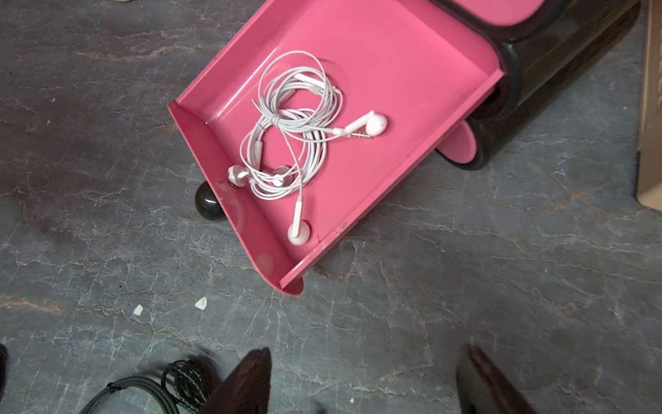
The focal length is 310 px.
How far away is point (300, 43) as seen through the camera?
0.254 meters

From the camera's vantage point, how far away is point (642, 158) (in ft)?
0.729

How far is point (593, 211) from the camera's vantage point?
223mm

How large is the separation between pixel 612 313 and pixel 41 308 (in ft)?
1.370

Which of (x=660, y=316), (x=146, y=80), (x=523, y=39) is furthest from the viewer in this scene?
(x=146, y=80)

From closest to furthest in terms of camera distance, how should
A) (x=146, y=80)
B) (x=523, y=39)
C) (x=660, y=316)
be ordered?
(x=523, y=39) < (x=660, y=316) < (x=146, y=80)

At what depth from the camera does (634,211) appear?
0.714 feet

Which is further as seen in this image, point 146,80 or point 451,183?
point 146,80

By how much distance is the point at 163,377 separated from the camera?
22.1 cm

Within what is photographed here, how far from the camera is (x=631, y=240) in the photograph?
0.211 metres

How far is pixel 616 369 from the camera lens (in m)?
0.186

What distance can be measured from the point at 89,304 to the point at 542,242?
1.141 feet

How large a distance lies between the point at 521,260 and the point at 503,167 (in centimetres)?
7.4

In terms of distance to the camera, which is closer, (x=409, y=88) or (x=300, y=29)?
(x=409, y=88)

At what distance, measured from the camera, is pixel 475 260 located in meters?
0.225

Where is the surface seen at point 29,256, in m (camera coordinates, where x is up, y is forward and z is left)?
(-0.037, 0.288, 0.250)

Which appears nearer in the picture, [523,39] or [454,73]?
[523,39]

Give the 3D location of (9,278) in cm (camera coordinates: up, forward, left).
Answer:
(-5.3, 28.3, 26.0)

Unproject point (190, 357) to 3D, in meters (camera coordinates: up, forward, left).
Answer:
(-0.098, 0.235, 0.097)

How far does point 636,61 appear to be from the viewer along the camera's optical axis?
265 mm

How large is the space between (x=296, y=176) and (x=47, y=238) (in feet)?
0.748

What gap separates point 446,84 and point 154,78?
0.314 m

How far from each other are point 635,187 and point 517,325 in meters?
0.145
